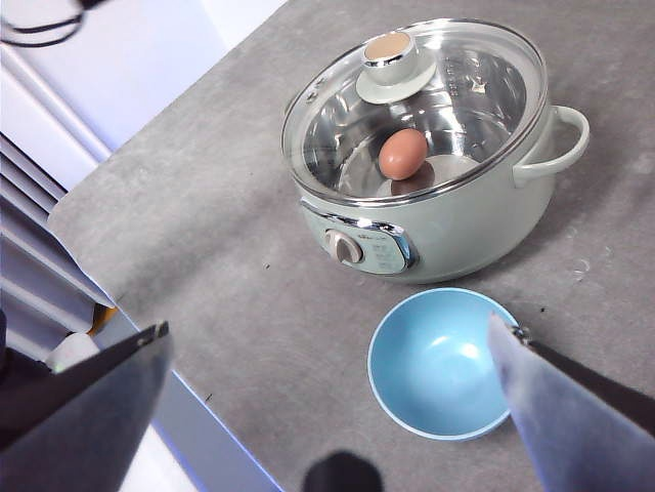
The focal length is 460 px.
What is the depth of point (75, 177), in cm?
144.8
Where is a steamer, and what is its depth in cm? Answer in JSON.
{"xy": [471, 241], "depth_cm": 38.2}
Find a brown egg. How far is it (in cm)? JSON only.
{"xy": [403, 154], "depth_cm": 45.5}
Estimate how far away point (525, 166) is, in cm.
34.6
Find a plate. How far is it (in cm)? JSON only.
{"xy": [381, 338], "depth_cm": 38.4}
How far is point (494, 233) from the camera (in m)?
0.38
